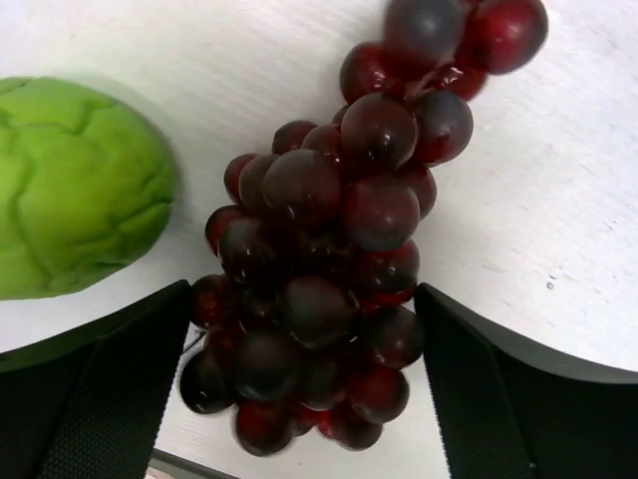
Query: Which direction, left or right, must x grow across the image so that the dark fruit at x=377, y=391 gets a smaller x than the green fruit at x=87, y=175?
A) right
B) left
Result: B) left
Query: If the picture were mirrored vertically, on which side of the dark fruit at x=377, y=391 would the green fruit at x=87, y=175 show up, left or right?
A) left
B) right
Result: A) left
